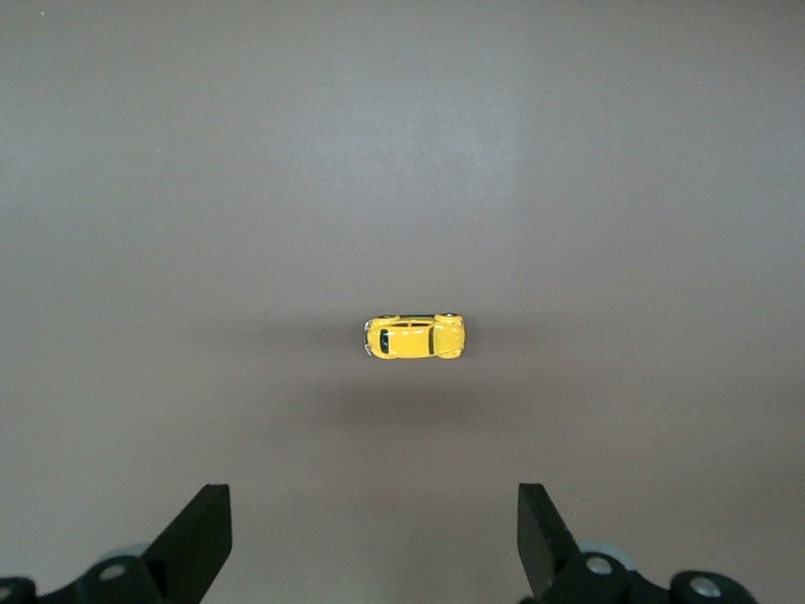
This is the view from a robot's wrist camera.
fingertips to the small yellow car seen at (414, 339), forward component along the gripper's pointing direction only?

35.1 cm

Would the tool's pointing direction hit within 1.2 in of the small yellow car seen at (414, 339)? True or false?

True

